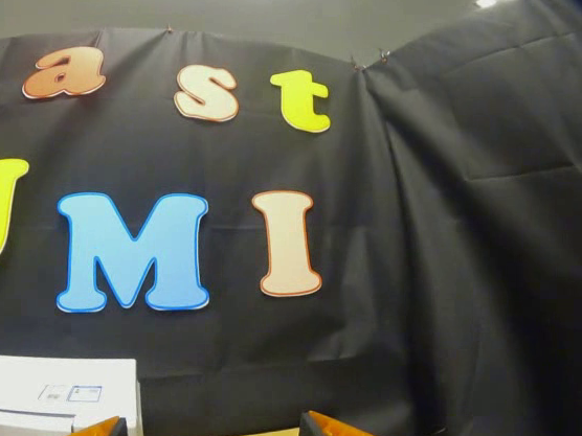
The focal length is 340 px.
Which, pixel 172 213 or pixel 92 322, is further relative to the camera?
pixel 172 213

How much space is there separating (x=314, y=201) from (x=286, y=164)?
0.453ft

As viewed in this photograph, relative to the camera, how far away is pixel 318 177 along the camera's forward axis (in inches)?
38.29

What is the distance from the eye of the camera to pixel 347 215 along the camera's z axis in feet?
3.195

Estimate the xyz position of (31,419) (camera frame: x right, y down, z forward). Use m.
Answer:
(-0.284, 0.251, 0.226)

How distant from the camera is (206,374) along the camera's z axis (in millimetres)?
664

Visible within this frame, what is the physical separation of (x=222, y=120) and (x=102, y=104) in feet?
1.069

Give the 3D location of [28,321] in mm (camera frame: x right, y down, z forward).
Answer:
(-544, 228, 512)

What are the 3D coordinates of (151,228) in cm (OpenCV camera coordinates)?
(-31.1, 2.0, 70.6)

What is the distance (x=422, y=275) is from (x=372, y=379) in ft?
1.192

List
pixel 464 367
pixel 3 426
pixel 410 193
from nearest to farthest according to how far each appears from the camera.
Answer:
pixel 3 426 → pixel 464 367 → pixel 410 193

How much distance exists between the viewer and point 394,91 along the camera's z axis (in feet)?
3.537

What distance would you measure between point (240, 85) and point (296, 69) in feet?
0.843

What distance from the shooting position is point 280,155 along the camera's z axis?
36.80 inches

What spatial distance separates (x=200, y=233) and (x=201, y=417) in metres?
0.499

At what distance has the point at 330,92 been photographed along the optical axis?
111.7 cm

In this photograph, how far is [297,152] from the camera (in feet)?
3.174

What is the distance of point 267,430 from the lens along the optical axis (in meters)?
0.681

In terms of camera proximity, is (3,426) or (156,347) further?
(156,347)

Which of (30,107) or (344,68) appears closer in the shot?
(30,107)

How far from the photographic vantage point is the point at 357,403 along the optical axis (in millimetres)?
810

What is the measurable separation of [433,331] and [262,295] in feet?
1.649

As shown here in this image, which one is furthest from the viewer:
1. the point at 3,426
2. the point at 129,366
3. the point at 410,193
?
the point at 410,193
